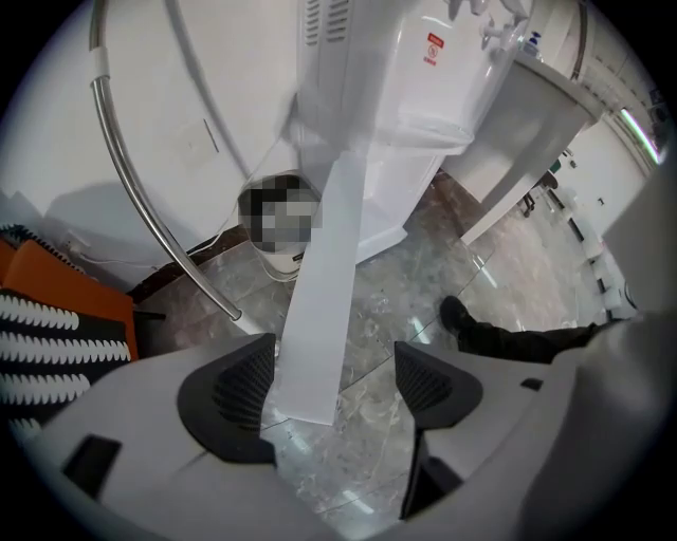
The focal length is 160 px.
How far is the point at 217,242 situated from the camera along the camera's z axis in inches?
19.32

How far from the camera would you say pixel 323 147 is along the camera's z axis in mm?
288

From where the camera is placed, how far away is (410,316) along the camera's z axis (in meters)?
0.507

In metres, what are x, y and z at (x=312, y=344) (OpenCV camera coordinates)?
(-0.019, 0.054, 0.104)

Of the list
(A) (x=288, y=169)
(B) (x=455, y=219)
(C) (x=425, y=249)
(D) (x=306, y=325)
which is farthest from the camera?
(B) (x=455, y=219)

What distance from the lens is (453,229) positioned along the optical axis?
703 millimetres

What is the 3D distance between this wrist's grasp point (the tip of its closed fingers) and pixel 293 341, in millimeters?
40

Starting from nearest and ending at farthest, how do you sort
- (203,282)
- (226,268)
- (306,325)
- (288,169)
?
(306,325), (203,282), (288,169), (226,268)

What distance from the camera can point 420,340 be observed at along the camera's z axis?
0.473 m

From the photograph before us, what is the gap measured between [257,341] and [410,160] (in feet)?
1.703

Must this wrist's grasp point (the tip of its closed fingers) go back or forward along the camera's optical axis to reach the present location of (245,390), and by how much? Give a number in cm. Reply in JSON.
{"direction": "back", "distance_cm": 5.4}

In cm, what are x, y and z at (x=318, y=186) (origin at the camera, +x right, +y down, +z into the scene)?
(-5.5, -21.9, 40.1)

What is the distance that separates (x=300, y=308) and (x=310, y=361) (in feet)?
0.127

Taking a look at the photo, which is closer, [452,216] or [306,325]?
[306,325]

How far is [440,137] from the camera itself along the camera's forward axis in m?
0.171

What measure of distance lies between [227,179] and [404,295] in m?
0.656

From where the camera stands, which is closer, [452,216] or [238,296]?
[238,296]

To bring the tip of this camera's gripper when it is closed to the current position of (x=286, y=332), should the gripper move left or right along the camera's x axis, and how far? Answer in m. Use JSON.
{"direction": "left", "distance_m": 0.046}

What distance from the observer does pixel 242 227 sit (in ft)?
1.699

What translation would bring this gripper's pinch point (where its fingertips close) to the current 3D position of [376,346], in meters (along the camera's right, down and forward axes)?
(0.106, 0.190, 0.350)

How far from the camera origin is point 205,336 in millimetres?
418

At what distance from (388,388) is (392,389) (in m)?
0.015

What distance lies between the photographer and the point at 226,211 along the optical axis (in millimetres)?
426

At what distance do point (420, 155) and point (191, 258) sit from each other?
0.730 m

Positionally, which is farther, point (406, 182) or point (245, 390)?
point (406, 182)

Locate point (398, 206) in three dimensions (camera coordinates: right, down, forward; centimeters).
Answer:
(20.5, -21.3, 51.8)

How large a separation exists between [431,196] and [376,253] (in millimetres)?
588
